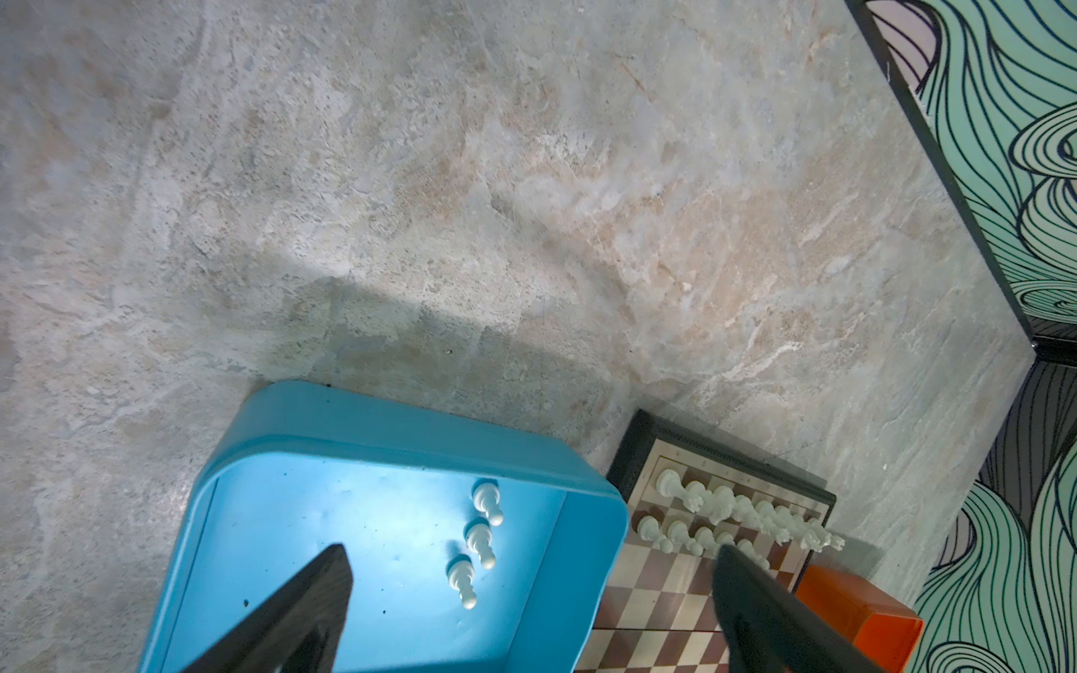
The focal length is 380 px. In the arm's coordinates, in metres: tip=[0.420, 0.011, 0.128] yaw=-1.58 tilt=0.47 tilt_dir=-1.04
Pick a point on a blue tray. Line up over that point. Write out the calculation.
Blue tray: at (300, 450)
Where the gripper would land: (436, 398)
Gap right in the picture: about -0.054 m
Gap up in the picture: about 0.013 m (as if seen from straight overhead; perspective puts the point's pixel below the landing spot)
Picture right, in the arm's axes = (cos(yaw), sin(yaw)) = (cos(-1.58), sin(-1.58)) = (-0.009, -1.000)
Picture up, in the arm's axes = (-sin(yaw), cos(yaw)) = (1.000, -0.009)
Move = gap right * picture right + gap up * picture up = -0.054 * (-0.009, -1.000) + 0.013 * (1.000, -0.009) = (0.013, 0.054) m
Target = tip + move = (0.420, 0.011) + (0.013, 0.054) = (0.433, 0.065) m
Distance to move = sqrt(0.013^2 + 0.054^2) = 0.056 m
Lined up already (within 0.02 m)? 0.056 >= 0.02, so no
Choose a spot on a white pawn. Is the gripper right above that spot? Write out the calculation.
White pawn: at (461, 573)
Where the gripper would land: (436, 398)
Gap right in the picture: about 0.008 m
Gap up in the picture: about -0.100 m
Picture right, in the arm's axes = (cos(yaw), sin(yaw)) = (cos(-1.58), sin(-1.58)) = (-0.009, -1.000)
Picture up, in the arm's axes = (-sin(yaw), cos(yaw)) = (1.000, -0.009)
Move = gap right * picture right + gap up * picture up = 0.008 * (-0.009, -1.000) + (-0.100) * (1.000, -0.009) = (-0.100, -0.007) m
Target = tip + move = (0.420, 0.011) + (-0.100, -0.007) = (0.320, 0.004) m
Distance to move = sqrt((-0.100)^2 + (-0.007)^2) = 0.100 m
Lined up (within 0.02 m)? 0.100 >= 0.02, so no
